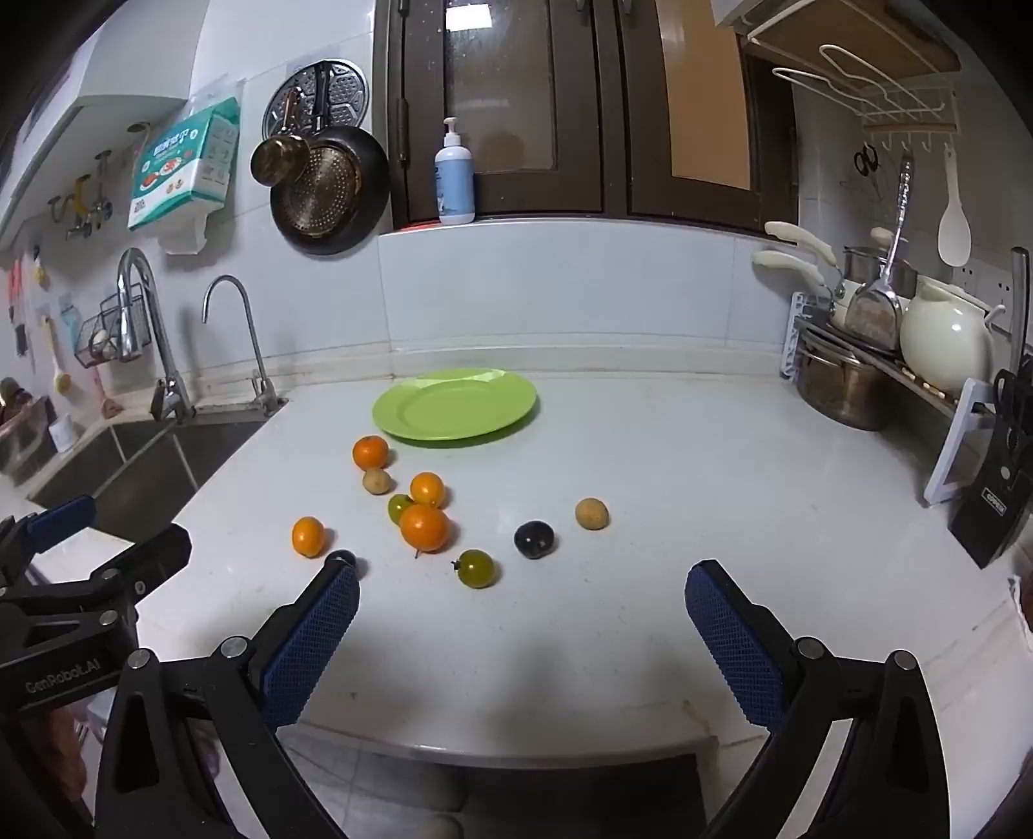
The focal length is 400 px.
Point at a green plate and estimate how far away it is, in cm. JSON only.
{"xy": [464, 403], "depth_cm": 54.3}
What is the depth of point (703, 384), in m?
0.60
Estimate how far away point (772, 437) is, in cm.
44.8
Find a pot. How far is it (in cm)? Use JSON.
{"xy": [840, 386], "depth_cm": 45.2}
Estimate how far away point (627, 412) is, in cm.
51.2
